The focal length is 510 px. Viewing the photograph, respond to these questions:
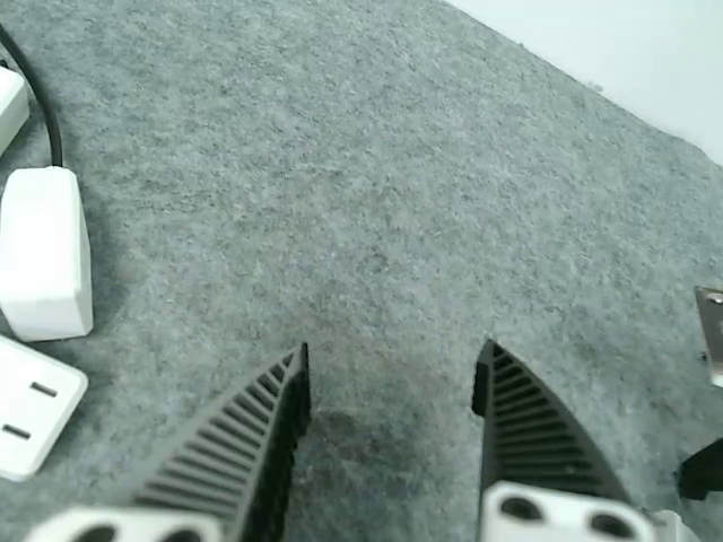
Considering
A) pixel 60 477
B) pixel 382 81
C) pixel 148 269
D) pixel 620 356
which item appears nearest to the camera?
pixel 60 477

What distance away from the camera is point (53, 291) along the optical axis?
142 mm

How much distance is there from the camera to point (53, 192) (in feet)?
0.519

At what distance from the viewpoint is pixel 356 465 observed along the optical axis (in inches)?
7.36

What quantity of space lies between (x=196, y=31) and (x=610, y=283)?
274 millimetres

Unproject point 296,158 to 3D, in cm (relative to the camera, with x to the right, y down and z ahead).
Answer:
(-3.0, -5.5, 24.8)

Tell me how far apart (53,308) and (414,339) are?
13.9cm

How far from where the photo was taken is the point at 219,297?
0.196 metres

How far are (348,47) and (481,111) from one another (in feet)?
0.325

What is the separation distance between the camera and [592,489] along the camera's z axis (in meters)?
0.079

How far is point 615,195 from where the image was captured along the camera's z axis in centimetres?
36.6

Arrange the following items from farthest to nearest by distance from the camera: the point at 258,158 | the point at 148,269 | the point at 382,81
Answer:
1. the point at 382,81
2. the point at 258,158
3. the point at 148,269

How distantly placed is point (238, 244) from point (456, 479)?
12.9 centimetres

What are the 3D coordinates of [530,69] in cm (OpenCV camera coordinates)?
(13.6, -16.1, 40.6)

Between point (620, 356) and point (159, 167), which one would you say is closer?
point (159, 167)

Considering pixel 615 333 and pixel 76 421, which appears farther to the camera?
pixel 615 333

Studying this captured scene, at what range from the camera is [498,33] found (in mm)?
414

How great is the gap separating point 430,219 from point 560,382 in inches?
4.10

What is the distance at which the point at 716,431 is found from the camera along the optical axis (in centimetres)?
28.6

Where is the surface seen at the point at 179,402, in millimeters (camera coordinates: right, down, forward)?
(-60, 44, 171)

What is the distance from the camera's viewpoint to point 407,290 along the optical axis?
238 mm

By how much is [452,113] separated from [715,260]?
235 mm
